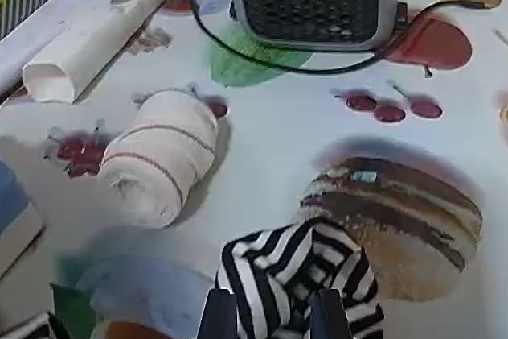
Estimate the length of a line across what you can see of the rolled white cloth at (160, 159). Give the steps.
Real size: about 4.7 cm
Edges: (120, 132), (197, 185)
Apparent size = sqrt((197 - 120)^2 + (185 - 132)^2) = 93 px
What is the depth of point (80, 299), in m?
0.230
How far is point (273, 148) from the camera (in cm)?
29.1
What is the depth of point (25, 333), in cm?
13.9
